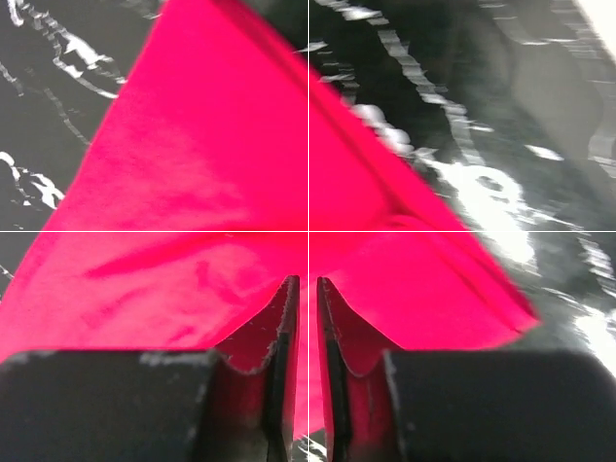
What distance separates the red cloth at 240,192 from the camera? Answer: Maybe 19.7cm.
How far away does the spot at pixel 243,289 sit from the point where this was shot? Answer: 22.5cm.
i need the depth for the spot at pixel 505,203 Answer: 16.9cm.
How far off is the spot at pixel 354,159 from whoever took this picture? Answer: 17.6cm.
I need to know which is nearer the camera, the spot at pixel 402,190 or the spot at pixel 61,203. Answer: Going with the spot at pixel 402,190.
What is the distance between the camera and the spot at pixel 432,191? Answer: Approximately 17.4cm.
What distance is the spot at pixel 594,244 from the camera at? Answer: It's 16.8cm away.
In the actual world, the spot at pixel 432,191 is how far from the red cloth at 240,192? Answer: 9.4cm or so.
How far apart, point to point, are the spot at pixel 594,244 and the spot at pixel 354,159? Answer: Around 11.4cm, point to point.
